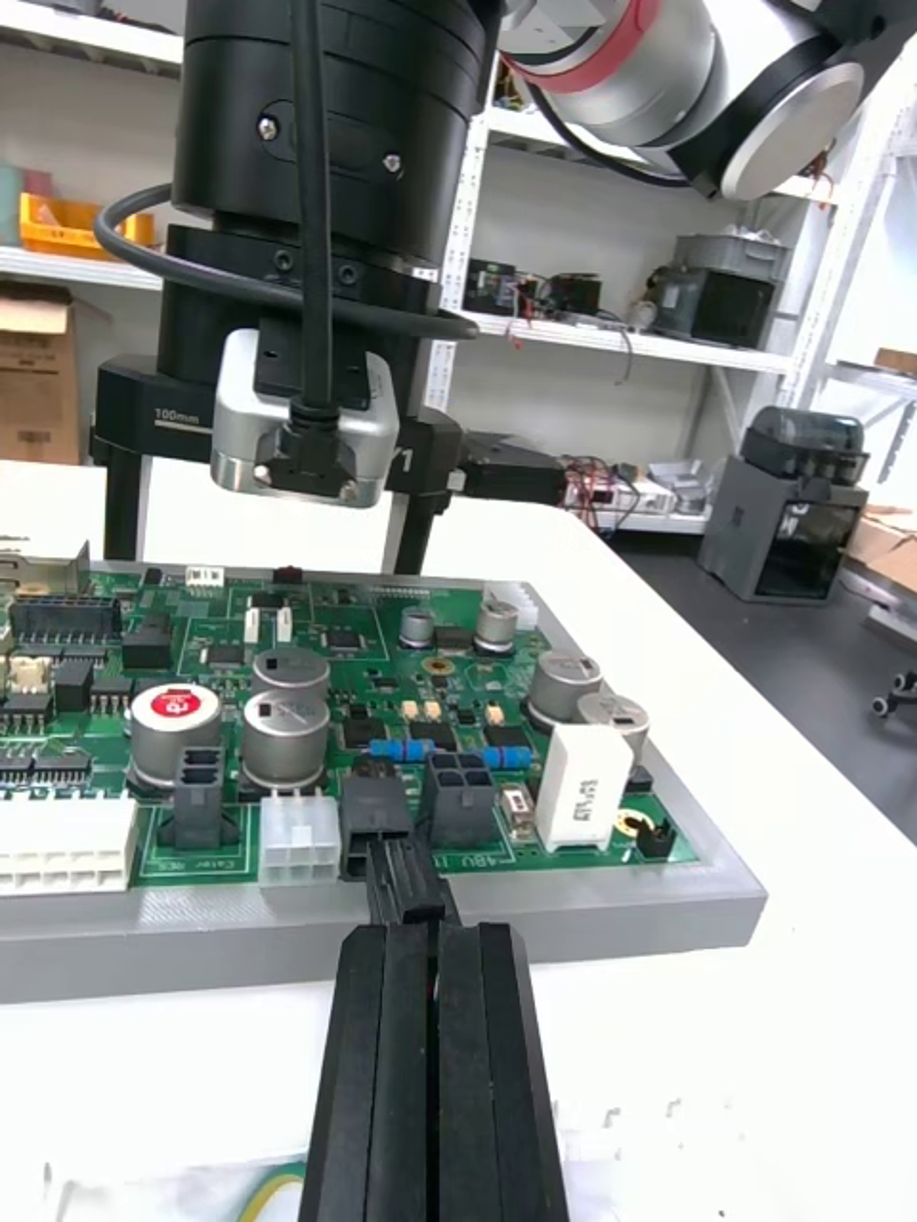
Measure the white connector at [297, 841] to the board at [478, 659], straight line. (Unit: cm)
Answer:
10.5 centimetres.
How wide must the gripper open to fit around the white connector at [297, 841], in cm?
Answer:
1.4 centimetres.
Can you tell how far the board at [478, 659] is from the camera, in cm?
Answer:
23.1 centimetres.
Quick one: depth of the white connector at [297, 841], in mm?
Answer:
137 millimetres.
